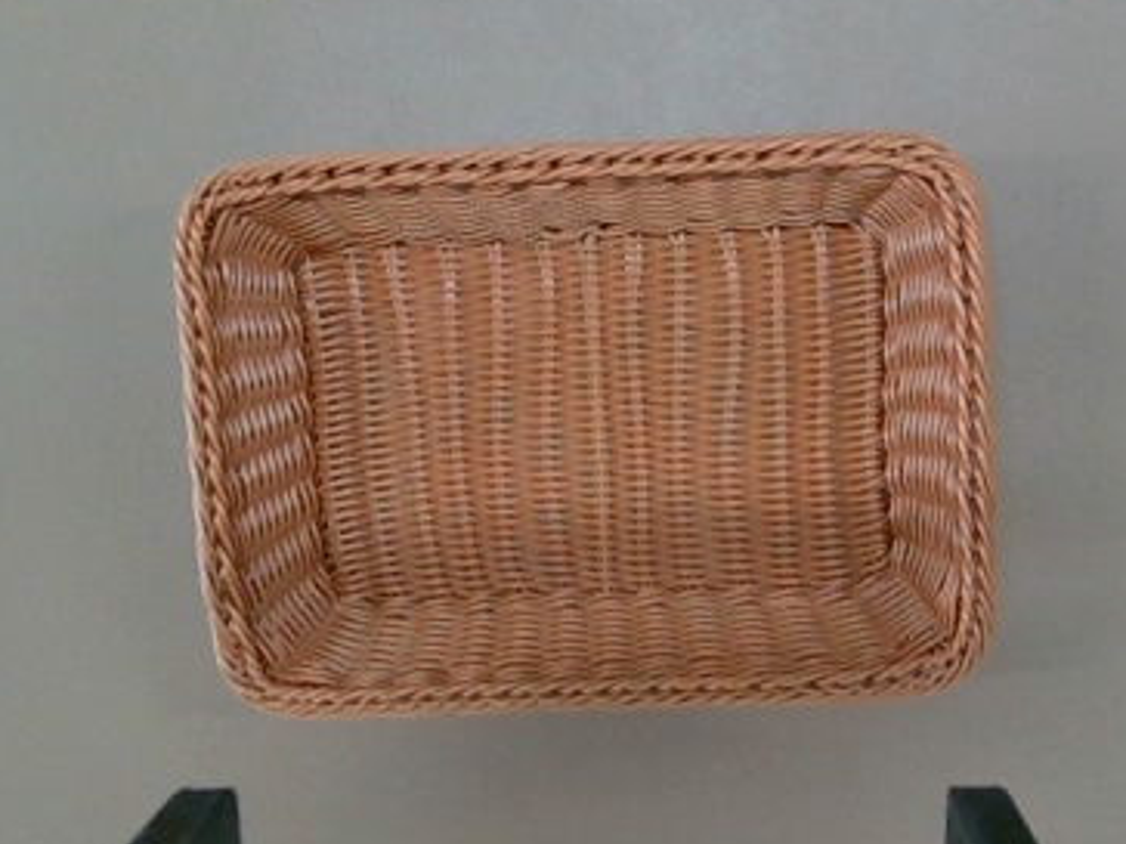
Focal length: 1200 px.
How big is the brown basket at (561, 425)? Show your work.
Physical size ≈ 33.9 cm
Opposite edges: (193, 441), (987, 411)
Size in the image = √((987 − 193)² + (441 − 411)²) = 795 px
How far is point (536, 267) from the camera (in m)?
0.562
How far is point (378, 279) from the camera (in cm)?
56.3
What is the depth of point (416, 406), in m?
0.570
